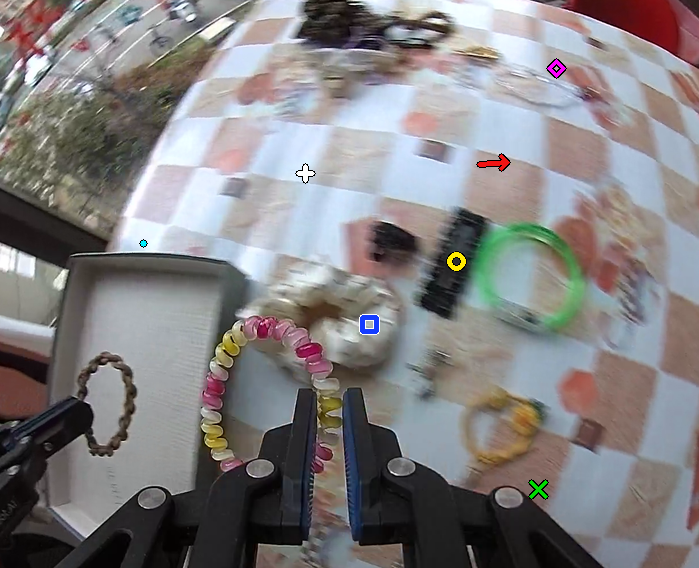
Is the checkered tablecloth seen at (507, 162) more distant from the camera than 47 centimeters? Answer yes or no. No
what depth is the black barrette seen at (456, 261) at Around 23.9 centimeters
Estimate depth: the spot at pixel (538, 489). Around 18.7 centimeters
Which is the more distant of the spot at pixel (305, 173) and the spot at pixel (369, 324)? The spot at pixel (305, 173)
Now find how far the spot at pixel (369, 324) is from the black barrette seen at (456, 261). Around 7.6 centimeters
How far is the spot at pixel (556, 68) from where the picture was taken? Around 27.9 centimeters
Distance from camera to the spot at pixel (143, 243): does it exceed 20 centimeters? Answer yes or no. Yes
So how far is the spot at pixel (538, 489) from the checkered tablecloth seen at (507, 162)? Around 25.1 centimeters
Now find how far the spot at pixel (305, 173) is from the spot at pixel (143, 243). Around 17.9 centimeters
